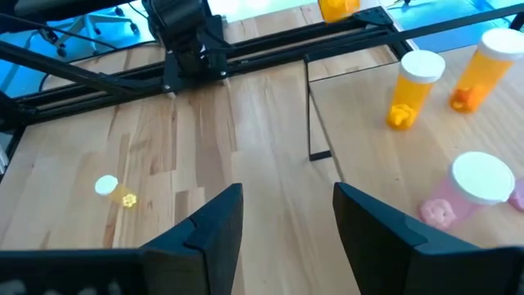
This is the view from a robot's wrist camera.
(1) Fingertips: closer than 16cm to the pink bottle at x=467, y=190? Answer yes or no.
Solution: Yes
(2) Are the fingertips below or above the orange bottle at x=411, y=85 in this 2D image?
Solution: Below
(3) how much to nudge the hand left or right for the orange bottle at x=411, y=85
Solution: Right: 9.0cm
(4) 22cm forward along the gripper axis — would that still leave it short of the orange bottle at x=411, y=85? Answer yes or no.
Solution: No
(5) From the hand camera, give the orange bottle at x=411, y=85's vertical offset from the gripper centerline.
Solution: Up: 3.1cm
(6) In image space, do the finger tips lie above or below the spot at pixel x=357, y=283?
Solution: Above
